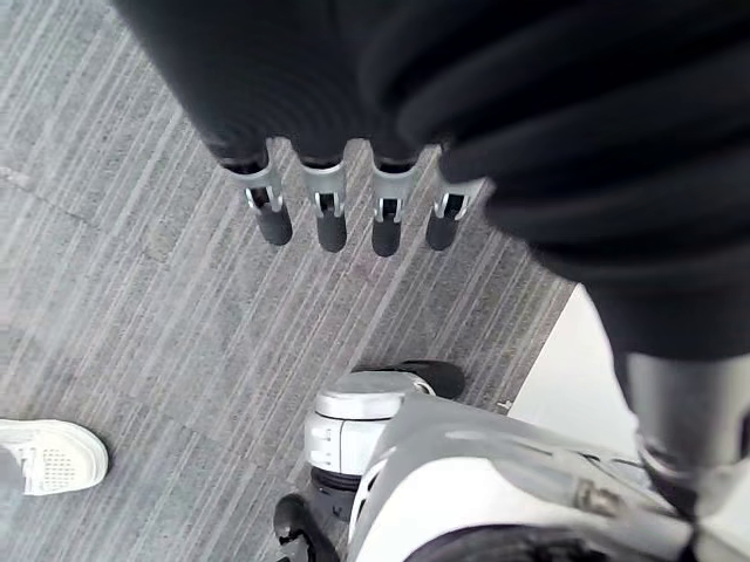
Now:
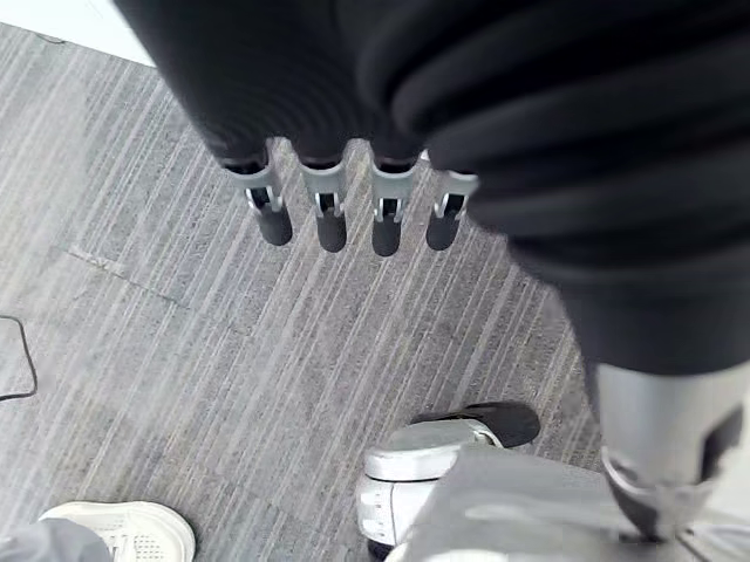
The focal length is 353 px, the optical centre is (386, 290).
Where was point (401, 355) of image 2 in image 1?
[318, 293]
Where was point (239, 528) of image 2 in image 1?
[153, 447]
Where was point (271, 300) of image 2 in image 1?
[188, 228]
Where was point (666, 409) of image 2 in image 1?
moved
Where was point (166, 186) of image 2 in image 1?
[76, 93]
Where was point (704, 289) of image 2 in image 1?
on the gripper
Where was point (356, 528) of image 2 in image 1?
[266, 449]
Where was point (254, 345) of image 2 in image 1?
[170, 273]
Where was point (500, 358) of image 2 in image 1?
[412, 302]
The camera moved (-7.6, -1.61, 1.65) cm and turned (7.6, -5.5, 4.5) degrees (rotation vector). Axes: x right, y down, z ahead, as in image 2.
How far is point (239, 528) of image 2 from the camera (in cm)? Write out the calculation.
Match in image 1: (153, 447)
Lens distortion: small
Without the rotation = (153, 447) rotated by (-7.6, 5.5, -4.5) degrees = (199, 513)
Shift in x = 199 - 239 = -40 px
Pixels from centre = 199 - 386 = -187 px
Depth = (focal length × move right - pixels from centre × move ahead) / shift = (353 × (-7.6) - (-187) × 1.65) / (-40) = (-2682.8 - (-308.55)) / (-40) = -2374.25 / (-40) = 59.4 cm
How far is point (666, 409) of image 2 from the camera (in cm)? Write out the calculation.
Match in image 1: it moved, so can't triangulate
Depth ≈ 8.2 cm
